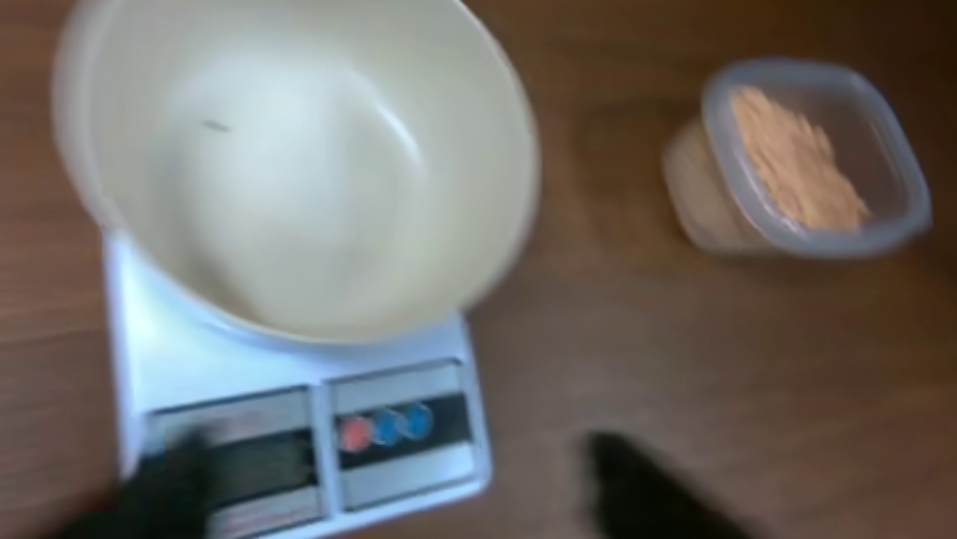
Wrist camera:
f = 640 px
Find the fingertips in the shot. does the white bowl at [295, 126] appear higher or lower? higher
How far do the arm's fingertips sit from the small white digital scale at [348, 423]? 18.8 centimetres
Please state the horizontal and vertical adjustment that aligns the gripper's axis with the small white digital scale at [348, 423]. 3.0 centimetres to the left, 12.1 centimetres down
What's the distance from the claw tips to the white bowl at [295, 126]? 22.0 centimetres
